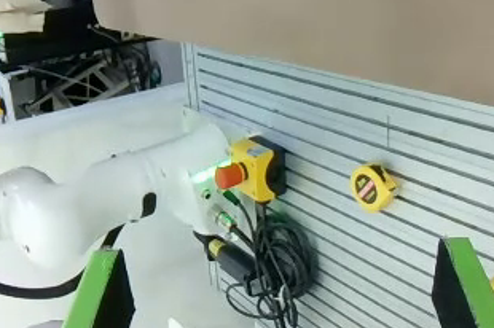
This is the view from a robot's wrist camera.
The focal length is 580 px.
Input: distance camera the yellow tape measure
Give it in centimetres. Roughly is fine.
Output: Approx. 71 centimetres.
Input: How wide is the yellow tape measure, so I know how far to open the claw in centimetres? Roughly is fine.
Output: Approx. 6 centimetres.
